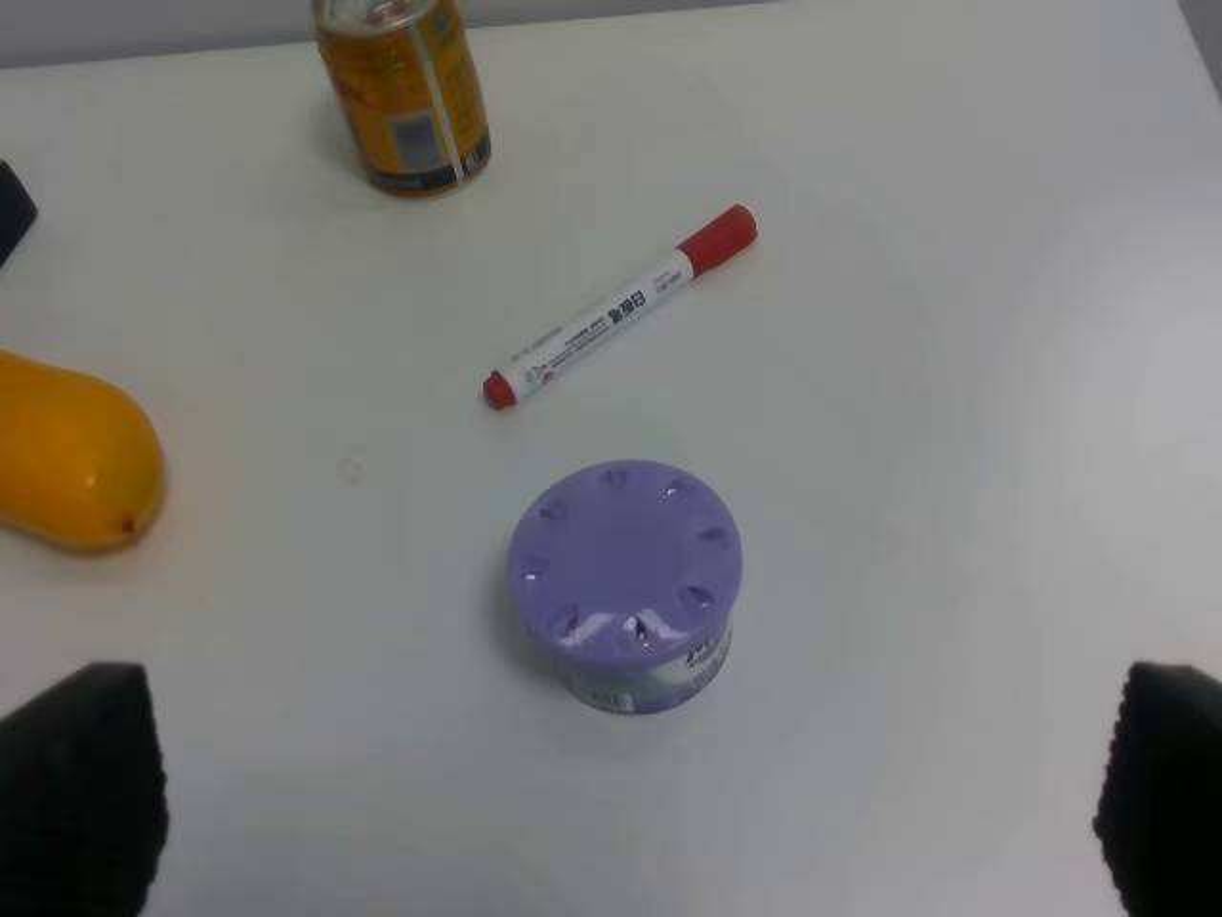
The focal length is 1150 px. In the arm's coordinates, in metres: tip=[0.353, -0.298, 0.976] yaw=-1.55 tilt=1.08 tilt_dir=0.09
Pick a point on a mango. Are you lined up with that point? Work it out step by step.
Mango: at (83, 463)
Where the gripper would land, going straight down: below the image
Error right in the image: about -0.217 m
Error up in the image: about 0.214 m
Image right, in the arm's axes = (cos(yaw), sin(yaw)) = (cos(-1.55), sin(-1.55)) = (0.021, -1.000)
Image up, in the arm's axes = (-sin(yaw), cos(yaw)) = (1.000, 0.021)
Move = error right * image right + error up * image up = -0.217 * (0.021, -1.000) + 0.214 * (1.000, 0.021) = (0.209, 0.221) m
Target = tip + move = (0.353, -0.298) + (0.209, 0.221) = (0.562, -0.077) m
Length of the move = sqrt(0.209^2 + 0.221^2) = 0.304 m
Lined up (within 0.02 m)? 0.304 >= 0.02, so no
